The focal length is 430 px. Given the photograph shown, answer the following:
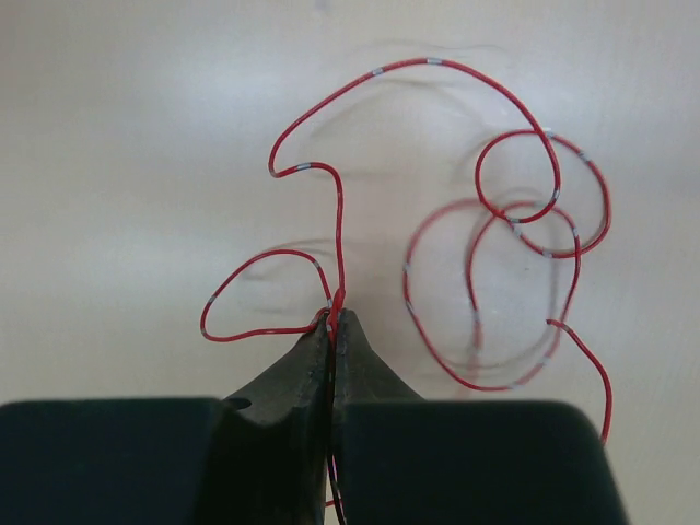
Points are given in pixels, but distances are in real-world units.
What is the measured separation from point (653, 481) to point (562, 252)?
0.360 feet

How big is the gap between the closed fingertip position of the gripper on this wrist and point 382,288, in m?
0.021

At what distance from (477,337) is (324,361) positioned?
0.270ft

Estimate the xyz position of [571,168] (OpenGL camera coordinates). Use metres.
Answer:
(0.072, 0.032, -0.141)

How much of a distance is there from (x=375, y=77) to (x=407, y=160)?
28 mm

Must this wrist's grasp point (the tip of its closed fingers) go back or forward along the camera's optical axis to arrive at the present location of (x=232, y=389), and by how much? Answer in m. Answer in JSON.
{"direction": "forward", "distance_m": 0.023}

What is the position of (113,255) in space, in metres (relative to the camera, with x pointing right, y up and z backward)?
(-0.088, 0.004, -0.158)

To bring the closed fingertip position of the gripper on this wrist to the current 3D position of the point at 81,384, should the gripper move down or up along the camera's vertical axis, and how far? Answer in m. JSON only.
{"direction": "down", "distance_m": 0.029}

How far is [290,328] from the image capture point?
16.3 centimetres

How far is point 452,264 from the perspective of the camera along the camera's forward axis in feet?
0.501

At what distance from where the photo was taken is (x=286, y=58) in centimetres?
13.6

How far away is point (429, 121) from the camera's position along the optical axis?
13.9cm

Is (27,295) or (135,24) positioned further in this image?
(27,295)

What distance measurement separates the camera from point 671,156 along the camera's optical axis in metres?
0.139

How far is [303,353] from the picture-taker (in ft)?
0.336

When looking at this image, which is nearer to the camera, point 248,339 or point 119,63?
point 119,63

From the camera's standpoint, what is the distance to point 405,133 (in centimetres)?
14.1

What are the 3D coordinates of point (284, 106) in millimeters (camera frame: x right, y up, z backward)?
(-22, 52, -140)

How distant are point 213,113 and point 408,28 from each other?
6.8 centimetres

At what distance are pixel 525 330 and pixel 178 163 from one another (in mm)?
137

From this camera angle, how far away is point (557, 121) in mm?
137

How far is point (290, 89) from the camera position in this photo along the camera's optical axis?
13.8 centimetres

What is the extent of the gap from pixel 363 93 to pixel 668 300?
129 millimetres

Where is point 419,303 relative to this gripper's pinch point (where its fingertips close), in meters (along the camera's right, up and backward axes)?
(0.030, 0.005, -0.008)

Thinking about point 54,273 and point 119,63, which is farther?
point 54,273
